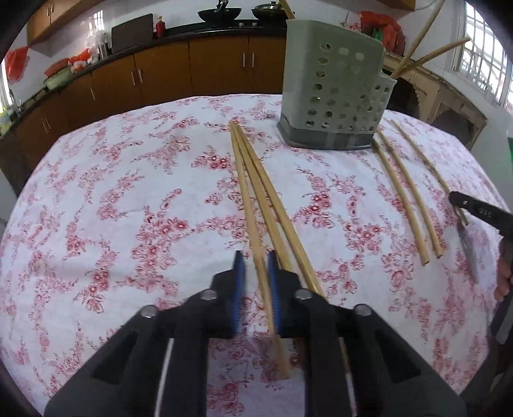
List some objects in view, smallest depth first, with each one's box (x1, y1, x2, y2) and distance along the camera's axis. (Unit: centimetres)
- wooden chopstick: [234, 123, 324, 296], 12.3 cm
- wooden chopstick: [230, 123, 290, 379], 13.7 cm
- wooden chopstick: [234, 126, 293, 272], 13.8 cm
- wooden chopstick: [372, 138, 429, 266], 14.2 cm
- gray plastic utensil holder: [278, 19, 396, 150], 16.1 cm
- wooden cabinet: [92, 55, 142, 118], 91.9 cm
- wooden cabinet: [134, 41, 193, 106], 97.0 cm
- wooden cabinet: [249, 36, 286, 94], 98.6 cm
- wooden cabinet: [189, 36, 251, 96], 101.0 cm

